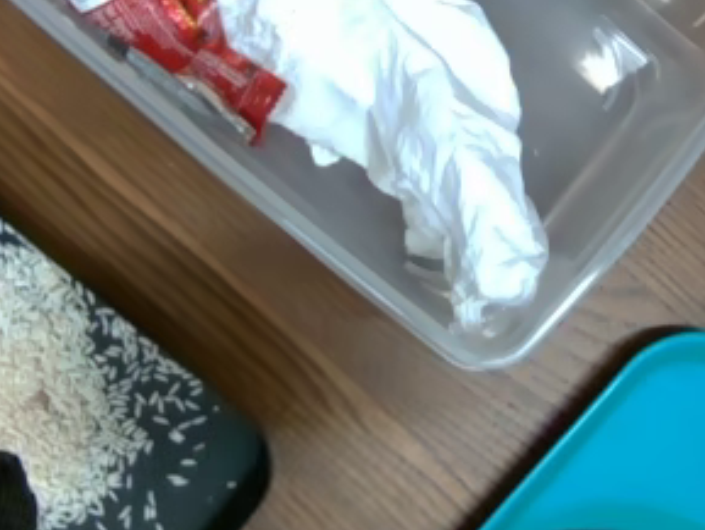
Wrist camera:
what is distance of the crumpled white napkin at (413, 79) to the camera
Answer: 316 mm
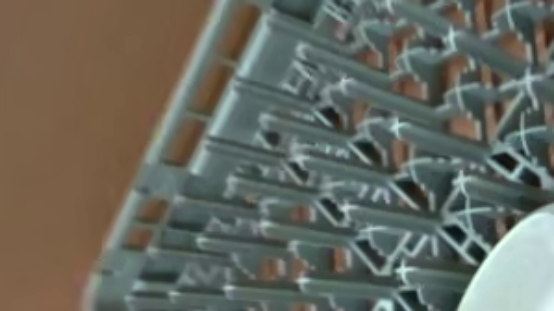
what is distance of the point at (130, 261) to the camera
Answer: 564 mm
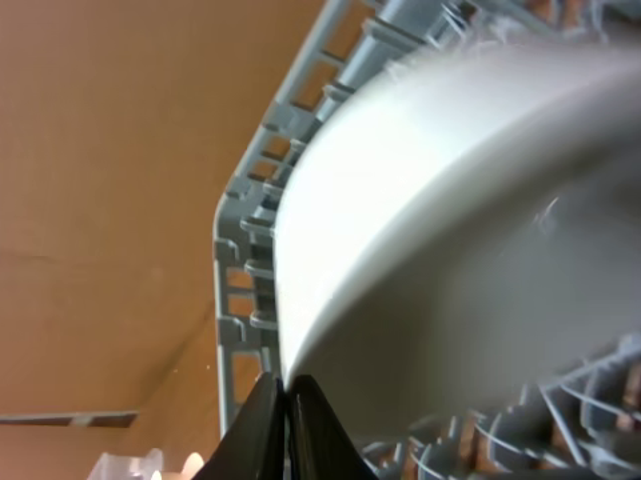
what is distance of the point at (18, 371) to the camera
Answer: 805 mm
